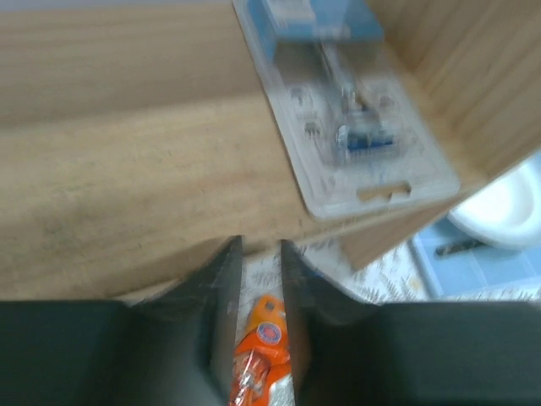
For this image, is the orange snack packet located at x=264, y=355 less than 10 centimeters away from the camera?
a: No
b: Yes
a
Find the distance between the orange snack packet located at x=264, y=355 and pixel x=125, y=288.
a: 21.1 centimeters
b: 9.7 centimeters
a
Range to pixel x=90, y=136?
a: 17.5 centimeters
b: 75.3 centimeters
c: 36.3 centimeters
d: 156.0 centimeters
a
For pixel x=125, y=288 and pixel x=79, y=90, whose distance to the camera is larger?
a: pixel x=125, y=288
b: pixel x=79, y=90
b
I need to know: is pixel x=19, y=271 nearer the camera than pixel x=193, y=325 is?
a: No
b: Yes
a
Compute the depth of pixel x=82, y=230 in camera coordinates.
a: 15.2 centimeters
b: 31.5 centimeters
a
